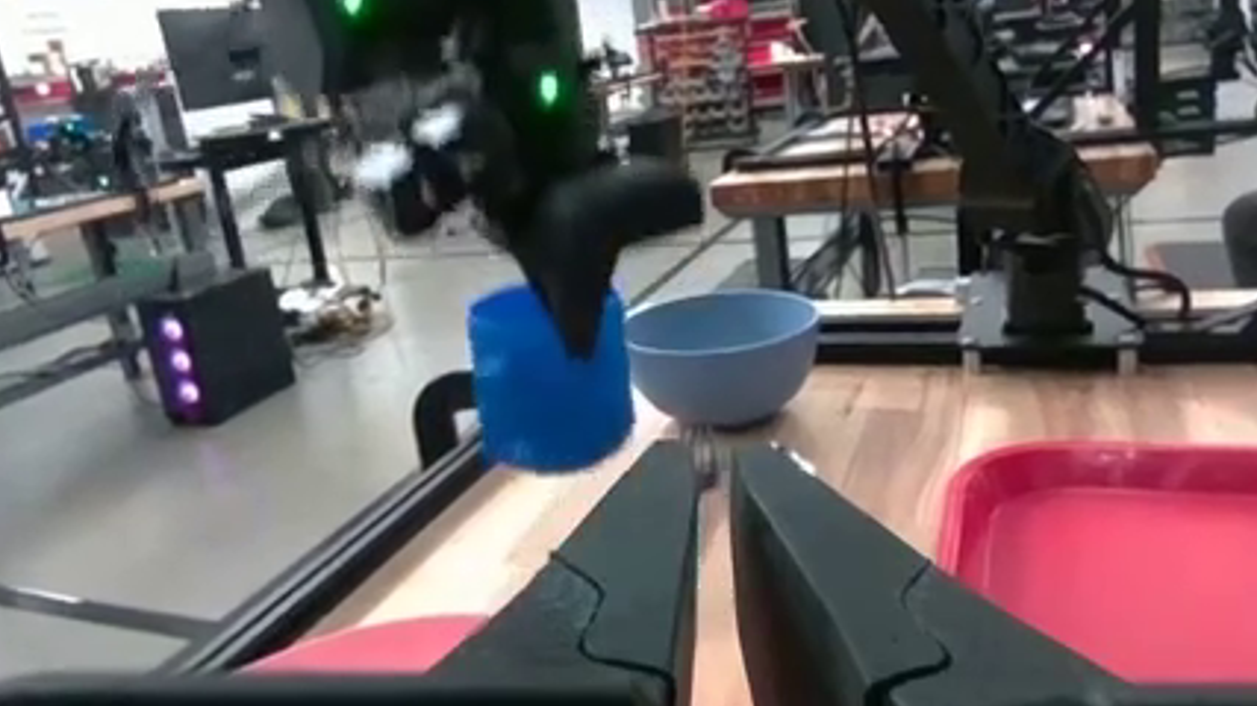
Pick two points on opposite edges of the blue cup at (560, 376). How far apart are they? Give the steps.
Real size ≈ 8.5 cm
Endpoints: (474, 385), (629, 370)
Apparent size = √((629 − 474)² + (385 − 370)²) = 156 px
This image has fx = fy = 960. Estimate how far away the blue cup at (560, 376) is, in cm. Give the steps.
Depth = focal length × real size / apparent size = 960 × 8.5 / 156 = 52.3 cm
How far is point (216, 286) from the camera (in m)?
3.526
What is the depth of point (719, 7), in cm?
494.1
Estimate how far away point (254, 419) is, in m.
3.542
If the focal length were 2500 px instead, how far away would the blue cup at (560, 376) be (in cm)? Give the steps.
Depth = focal length × real size / apparent size = 2500 × 8.5 / 156 = 136.2 cm
